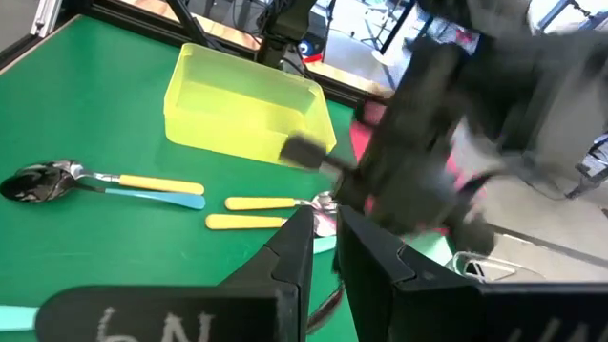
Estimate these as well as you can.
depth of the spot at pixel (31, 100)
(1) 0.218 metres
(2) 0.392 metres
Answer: 2
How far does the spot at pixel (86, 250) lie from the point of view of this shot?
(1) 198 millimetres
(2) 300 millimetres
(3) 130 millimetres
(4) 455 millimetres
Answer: 2
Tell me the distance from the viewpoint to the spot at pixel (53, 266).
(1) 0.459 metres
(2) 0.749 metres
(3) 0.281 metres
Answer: 3
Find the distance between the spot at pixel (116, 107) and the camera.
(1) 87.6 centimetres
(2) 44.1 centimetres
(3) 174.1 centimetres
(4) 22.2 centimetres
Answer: 2
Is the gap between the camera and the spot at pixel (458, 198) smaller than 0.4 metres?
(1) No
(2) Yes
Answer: 2
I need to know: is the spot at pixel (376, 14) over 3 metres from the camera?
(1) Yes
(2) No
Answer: 1
